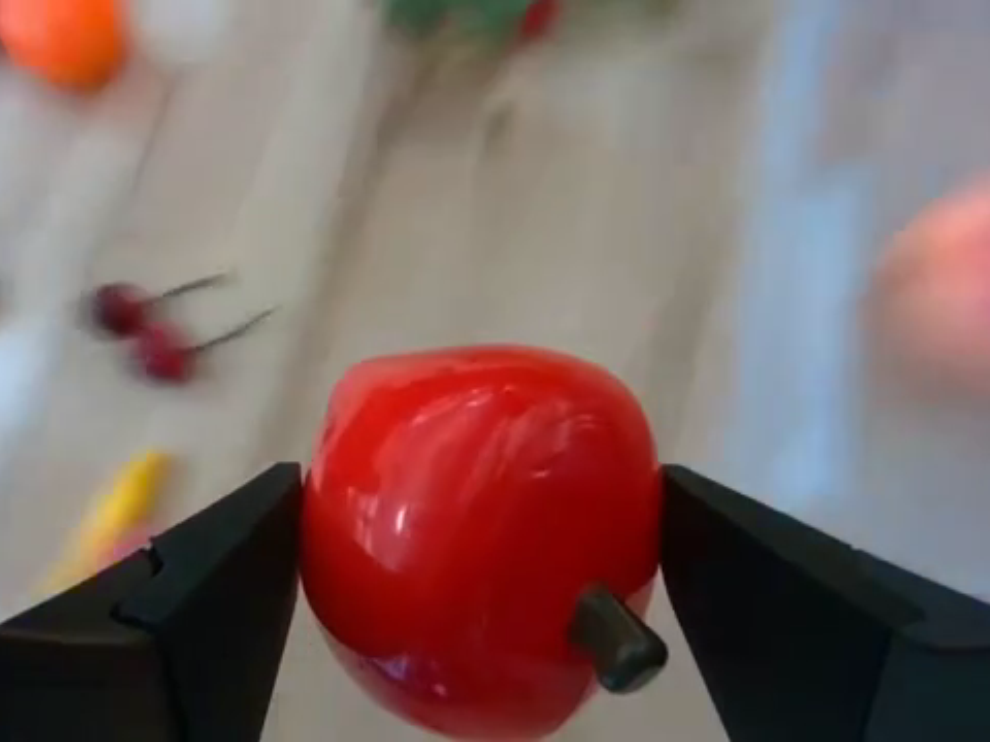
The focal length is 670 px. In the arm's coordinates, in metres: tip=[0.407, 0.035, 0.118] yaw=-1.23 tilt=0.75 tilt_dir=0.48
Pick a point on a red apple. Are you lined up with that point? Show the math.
Red apple: at (477, 530)
Going straight down, the gripper lands at: (477, 494)
Offset right in the image ≈ 0.002 m
Offset up in the image ≈ -0.010 m
Image right, in the arm's axes = (cos(yaw), sin(yaw)) = (cos(-1.23), sin(-1.23)) = (0.334, -0.942)
Image up, in the arm's axes = (-sin(yaw), cos(yaw)) = (0.942, 0.334)
Move = offset right × image right + offset up × image up = 0.002 × (0.334, -0.942) + (-0.010) × (0.942, 0.334) = (-0.009, -0.005) m
Goal = tip + move = (0.407, 0.035) + (-0.009, -0.005) = (0.398, 0.030) m
Length of the move = √((-0.009)² + (-0.005)²) = 0.010 m
Lined up (within 0.02 m)? 0.010 < 0.02, so yes
